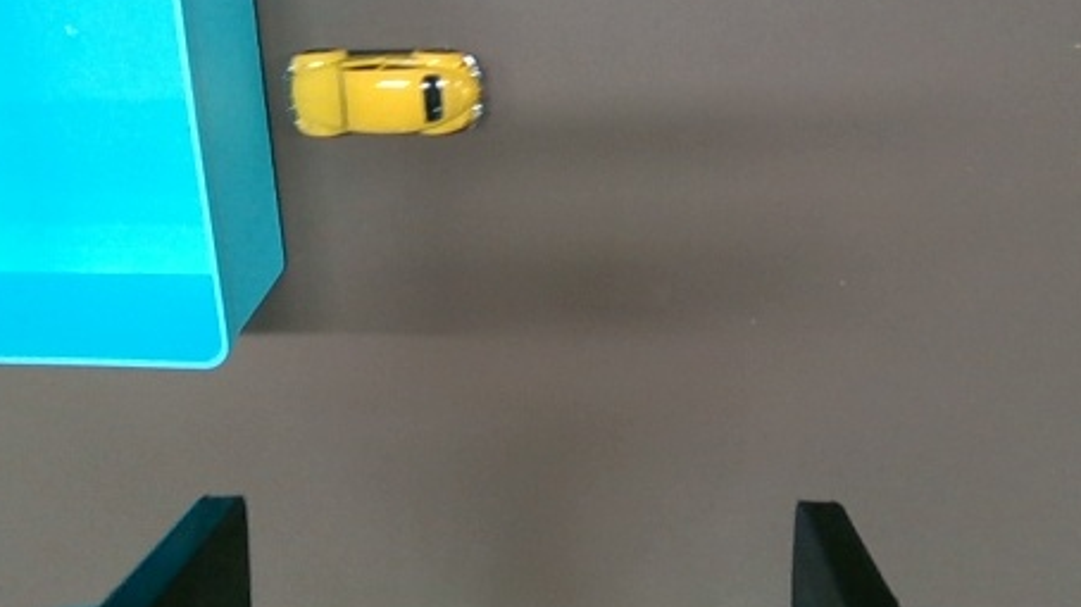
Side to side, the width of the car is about 4.5 cm.
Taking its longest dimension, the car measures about 11.0 cm.
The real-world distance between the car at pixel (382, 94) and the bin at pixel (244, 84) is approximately 7.4 cm.
